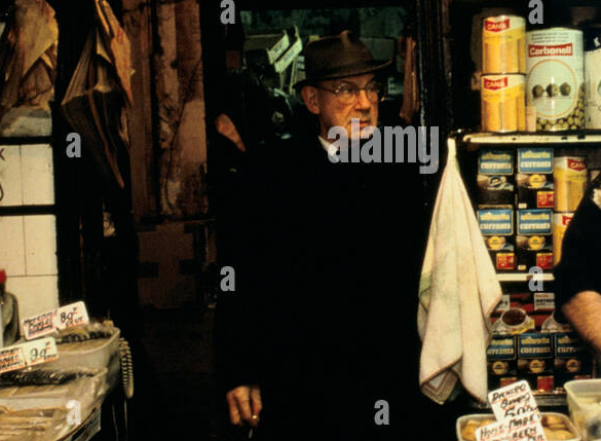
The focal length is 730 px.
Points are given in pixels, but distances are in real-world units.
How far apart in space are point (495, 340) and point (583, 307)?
0.72 meters

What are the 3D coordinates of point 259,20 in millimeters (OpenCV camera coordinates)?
(-360, -1856, 6771)

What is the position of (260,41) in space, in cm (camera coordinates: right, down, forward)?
(-35, -167, 683)

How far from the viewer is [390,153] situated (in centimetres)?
296

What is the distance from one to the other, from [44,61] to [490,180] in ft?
6.35

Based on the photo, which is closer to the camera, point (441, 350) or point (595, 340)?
point (595, 340)

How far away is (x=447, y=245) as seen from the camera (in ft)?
9.40

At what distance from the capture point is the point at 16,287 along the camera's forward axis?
139 inches

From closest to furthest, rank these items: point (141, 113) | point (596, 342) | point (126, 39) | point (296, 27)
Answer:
point (596, 342) → point (126, 39) → point (141, 113) → point (296, 27)

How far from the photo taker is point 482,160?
3076 millimetres

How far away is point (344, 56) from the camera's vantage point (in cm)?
284

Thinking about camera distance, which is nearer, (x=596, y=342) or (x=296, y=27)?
(x=596, y=342)

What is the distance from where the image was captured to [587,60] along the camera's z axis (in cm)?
297

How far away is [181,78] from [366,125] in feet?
6.40

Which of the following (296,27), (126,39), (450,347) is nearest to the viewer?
(450,347)

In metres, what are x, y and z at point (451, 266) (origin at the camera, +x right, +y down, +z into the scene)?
(0.60, 0.18, 2.84)

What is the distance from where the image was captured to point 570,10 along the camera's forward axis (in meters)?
3.41

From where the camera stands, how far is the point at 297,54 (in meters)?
6.23

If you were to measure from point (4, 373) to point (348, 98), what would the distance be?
5.42ft

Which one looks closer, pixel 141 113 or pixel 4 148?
pixel 4 148

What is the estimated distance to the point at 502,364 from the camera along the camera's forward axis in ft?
10.3

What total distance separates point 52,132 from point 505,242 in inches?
82.8

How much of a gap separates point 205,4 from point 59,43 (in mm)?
1339
